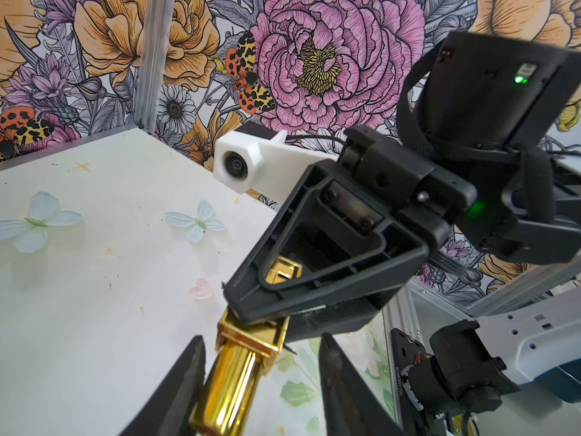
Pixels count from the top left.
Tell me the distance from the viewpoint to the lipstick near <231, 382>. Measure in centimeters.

Close to 7.8 centimeters.

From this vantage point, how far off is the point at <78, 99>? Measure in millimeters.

Close to 449 millimeters.

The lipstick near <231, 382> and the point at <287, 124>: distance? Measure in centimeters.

About 57.3 centimeters.

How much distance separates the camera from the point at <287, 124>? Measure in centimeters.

About 58.7 centimeters.

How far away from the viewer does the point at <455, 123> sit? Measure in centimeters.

Somewhere near 14.9 centimeters.

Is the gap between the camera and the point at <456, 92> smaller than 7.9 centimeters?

No

